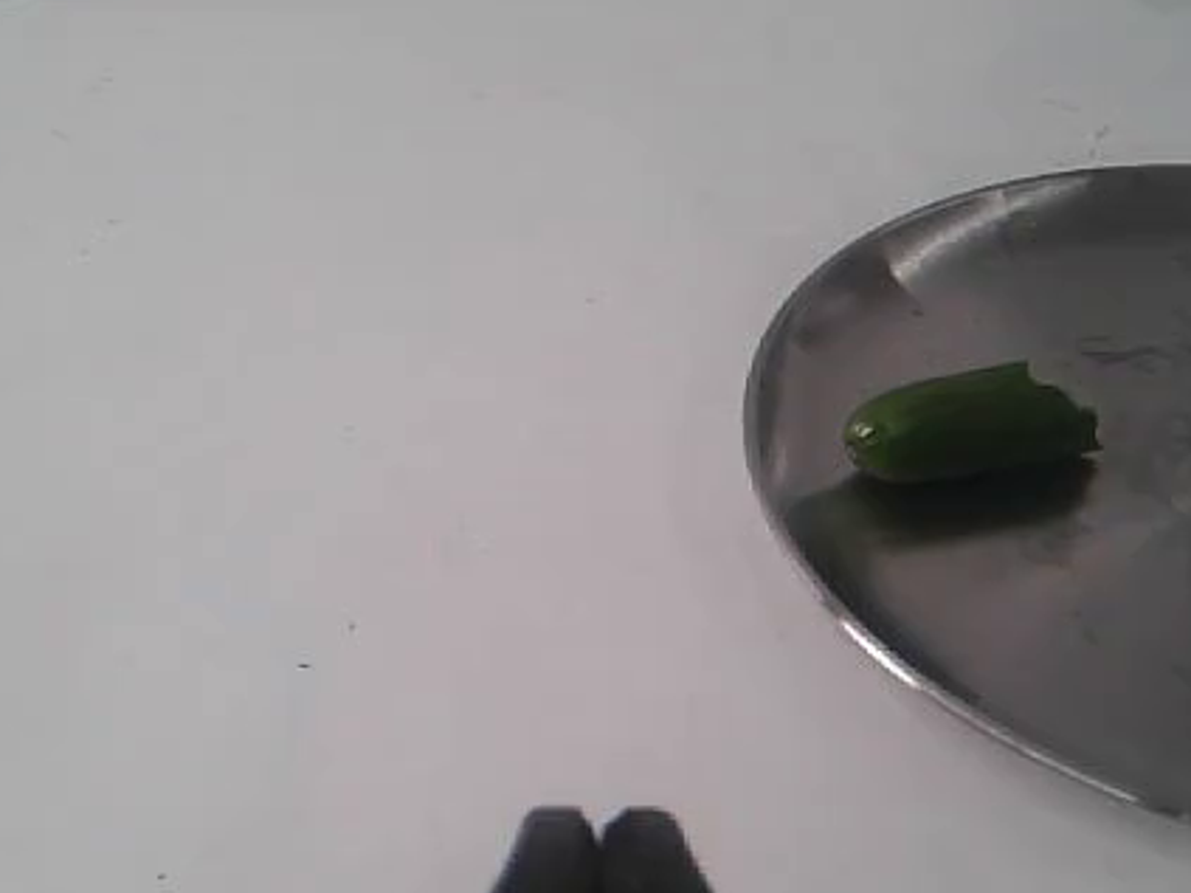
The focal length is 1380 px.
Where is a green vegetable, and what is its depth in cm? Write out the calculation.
Location: (975, 421)
Edges: (849, 445), (1079, 404)
Size in the image = √((1079 - 849)² + (445 - 404)²) = 234 px
Physical size ≈ 5.9 cm
Distance from the camera = focal length · physical size / size in the image = 1380 · 5.9 / 234 = 34.8 cm
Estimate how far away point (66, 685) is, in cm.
31.4
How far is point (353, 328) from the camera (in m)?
0.428
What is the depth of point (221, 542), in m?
0.350
